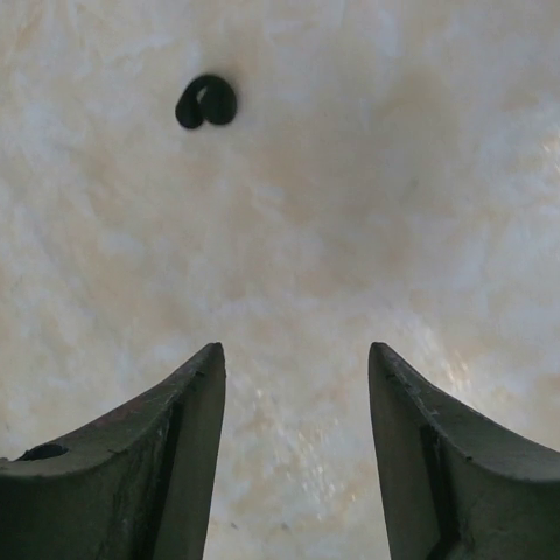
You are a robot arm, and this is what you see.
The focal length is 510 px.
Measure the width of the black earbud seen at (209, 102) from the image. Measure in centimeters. I'd put it at 2.5 cm.
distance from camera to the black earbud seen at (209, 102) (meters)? Roughly 0.205 m.
